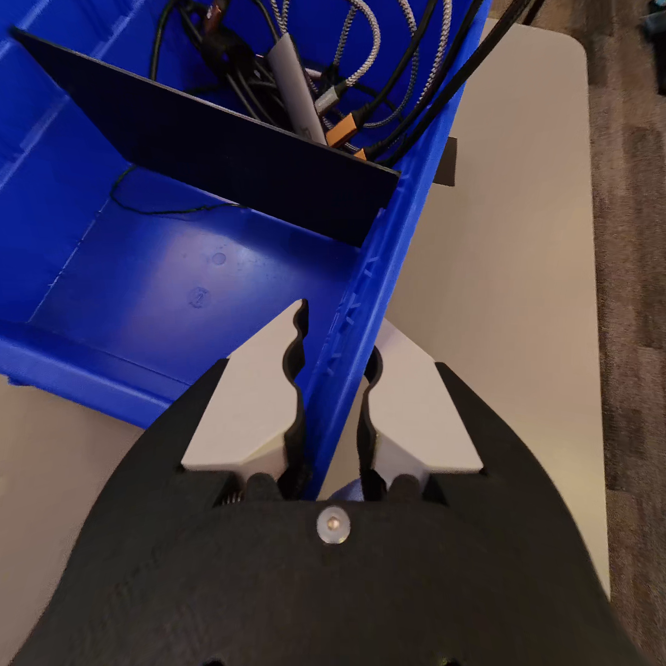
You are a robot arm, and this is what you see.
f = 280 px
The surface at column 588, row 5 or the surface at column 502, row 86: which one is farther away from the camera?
the surface at column 588, row 5
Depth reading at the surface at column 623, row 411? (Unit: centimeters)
about 95.8 cm
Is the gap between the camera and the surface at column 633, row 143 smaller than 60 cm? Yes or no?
no
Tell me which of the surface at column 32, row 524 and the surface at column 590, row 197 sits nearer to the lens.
the surface at column 32, row 524
